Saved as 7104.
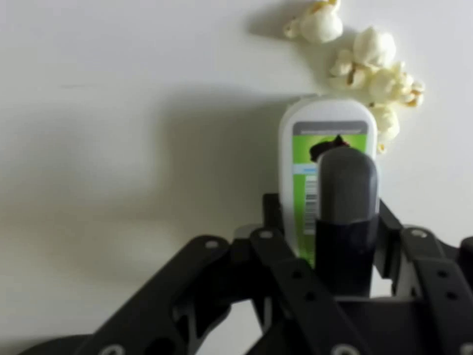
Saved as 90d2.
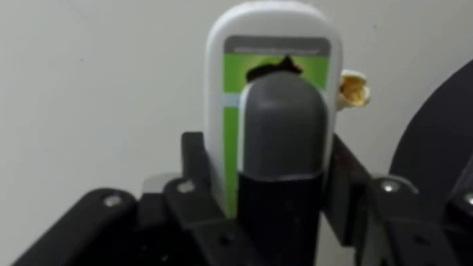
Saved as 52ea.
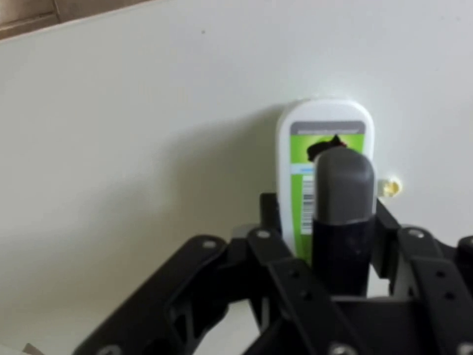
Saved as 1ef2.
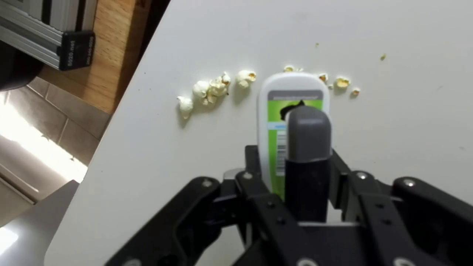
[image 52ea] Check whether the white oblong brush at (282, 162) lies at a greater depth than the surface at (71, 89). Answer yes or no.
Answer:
no
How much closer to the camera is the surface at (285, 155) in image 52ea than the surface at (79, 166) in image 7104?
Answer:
3.6 cm
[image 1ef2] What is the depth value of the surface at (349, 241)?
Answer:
8.8 cm
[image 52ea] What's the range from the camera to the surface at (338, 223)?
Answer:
12.0 cm
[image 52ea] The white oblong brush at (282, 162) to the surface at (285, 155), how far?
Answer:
0.3 cm
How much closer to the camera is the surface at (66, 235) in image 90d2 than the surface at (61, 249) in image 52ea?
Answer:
13.8 cm
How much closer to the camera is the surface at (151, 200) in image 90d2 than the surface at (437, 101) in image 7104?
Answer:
3.5 cm
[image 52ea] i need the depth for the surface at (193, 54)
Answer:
17.6 cm
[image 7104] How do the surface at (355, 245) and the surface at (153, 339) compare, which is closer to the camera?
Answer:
the surface at (153, 339)
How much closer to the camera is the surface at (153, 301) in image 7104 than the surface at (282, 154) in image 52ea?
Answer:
4.6 cm
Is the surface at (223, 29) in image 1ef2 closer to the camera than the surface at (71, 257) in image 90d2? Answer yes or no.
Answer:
no
